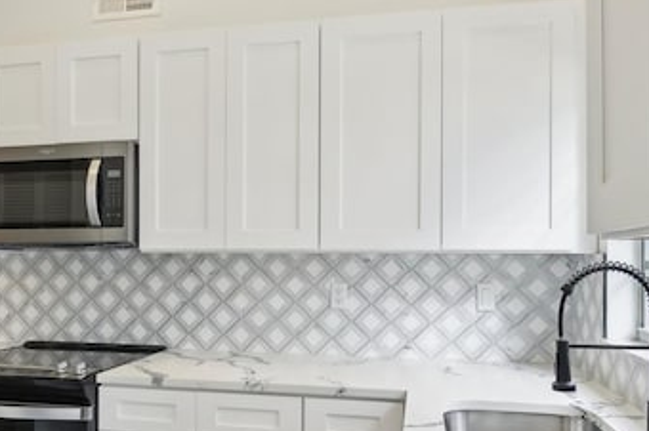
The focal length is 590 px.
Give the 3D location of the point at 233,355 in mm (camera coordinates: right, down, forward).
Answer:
(-402, 622, 2561)

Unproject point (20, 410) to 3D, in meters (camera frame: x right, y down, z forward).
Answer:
(-1.10, 0.71, 2.04)

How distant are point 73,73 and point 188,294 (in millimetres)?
1069

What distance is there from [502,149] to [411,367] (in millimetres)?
904

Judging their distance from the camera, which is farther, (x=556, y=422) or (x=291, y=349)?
(x=291, y=349)

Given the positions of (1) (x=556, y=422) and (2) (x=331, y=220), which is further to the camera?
(2) (x=331, y=220)

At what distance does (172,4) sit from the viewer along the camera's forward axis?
2.86 meters

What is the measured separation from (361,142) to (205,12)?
110 centimetres

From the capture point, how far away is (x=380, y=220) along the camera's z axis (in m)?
2.24

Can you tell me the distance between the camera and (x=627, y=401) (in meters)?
1.77

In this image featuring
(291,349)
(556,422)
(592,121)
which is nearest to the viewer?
(592,121)

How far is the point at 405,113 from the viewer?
7.41ft

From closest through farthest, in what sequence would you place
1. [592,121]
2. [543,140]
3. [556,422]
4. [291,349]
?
[592,121] < [556,422] < [543,140] < [291,349]

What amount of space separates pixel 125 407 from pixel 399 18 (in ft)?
5.72

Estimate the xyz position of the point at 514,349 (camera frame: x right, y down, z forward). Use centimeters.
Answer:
(78, 56, 247)

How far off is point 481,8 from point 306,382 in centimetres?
147

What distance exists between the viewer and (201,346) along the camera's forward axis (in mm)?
2668

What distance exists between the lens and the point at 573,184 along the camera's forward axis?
7.05ft

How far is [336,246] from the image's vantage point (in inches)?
88.9

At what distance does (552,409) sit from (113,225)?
5.61 ft

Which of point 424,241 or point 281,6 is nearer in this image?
point 424,241

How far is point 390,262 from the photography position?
2.56 metres

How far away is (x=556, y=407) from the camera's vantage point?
5.69 feet
